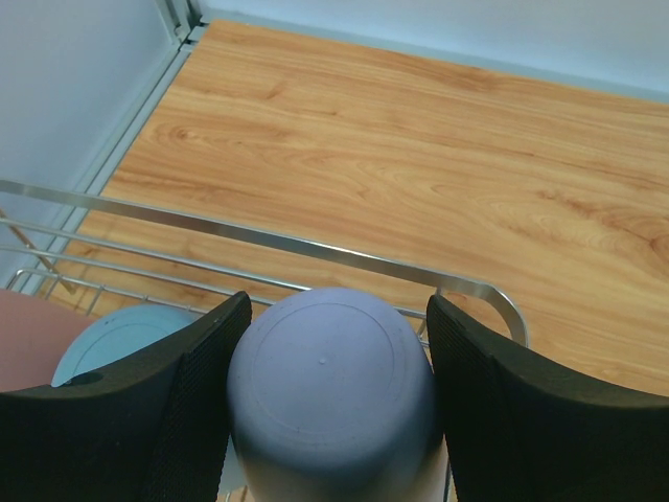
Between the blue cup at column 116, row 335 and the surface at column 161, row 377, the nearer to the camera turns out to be the surface at column 161, row 377.
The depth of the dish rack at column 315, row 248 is 17.6 cm.
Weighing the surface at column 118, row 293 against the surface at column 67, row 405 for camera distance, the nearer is the surface at column 67, row 405.
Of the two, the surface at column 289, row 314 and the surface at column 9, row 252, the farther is the surface at column 9, row 252.
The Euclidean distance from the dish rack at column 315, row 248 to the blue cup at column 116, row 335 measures 8.2 cm.
